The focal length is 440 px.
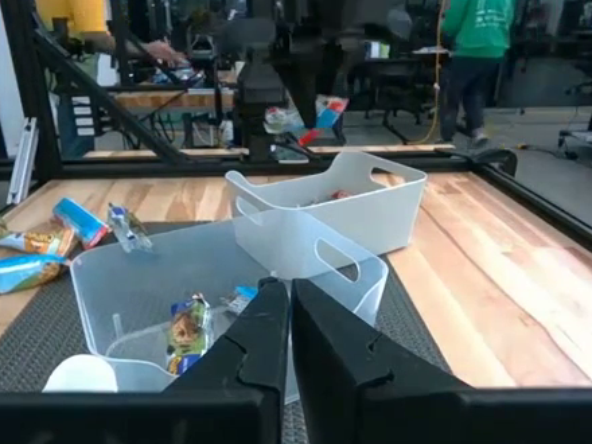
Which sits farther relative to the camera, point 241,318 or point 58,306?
point 58,306

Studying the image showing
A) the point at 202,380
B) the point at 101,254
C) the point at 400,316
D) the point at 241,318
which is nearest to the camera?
the point at 202,380

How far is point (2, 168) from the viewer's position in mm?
741

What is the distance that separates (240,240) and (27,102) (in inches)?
20.57

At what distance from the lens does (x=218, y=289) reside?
387 millimetres

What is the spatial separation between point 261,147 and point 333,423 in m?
0.694

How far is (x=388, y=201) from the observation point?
45.3 centimetres

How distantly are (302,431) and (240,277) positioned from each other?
0.504 ft

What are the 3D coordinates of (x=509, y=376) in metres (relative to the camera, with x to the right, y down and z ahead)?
(0.154, 0.112, 0.329)

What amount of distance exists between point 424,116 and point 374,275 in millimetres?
3570

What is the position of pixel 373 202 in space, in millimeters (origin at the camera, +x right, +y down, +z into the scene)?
(75, -19, 441)

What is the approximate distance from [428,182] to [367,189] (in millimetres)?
216

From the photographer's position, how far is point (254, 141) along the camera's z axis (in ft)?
2.421

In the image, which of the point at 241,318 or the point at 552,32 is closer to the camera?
the point at 241,318

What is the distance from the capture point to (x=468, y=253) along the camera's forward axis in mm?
506

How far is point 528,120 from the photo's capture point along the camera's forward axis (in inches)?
161.82

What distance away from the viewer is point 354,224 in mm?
443

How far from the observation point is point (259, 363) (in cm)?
6.5

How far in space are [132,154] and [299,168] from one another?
32.2 centimetres

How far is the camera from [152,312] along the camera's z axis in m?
0.360

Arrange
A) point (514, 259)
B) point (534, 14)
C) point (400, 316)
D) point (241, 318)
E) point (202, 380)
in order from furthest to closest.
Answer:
point (534, 14), point (514, 259), point (400, 316), point (241, 318), point (202, 380)

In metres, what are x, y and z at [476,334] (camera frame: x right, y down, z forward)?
(0.148, 0.093, 0.374)

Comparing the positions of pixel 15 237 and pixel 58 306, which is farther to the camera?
pixel 15 237
